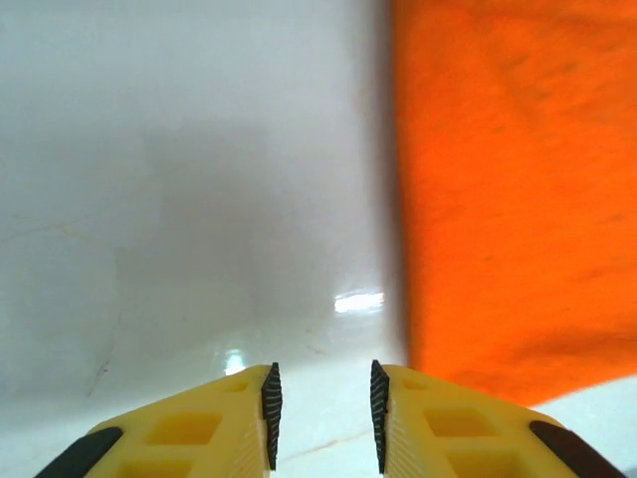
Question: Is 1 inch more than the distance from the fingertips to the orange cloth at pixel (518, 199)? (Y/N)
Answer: N.

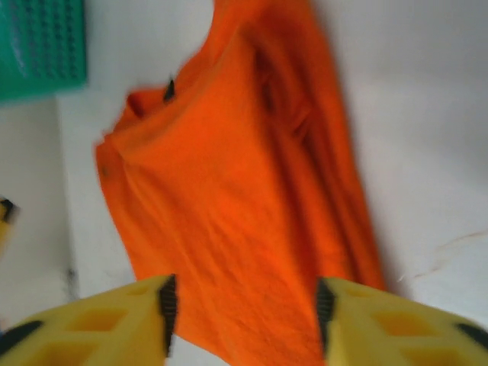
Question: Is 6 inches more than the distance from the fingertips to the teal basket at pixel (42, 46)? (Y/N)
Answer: N.

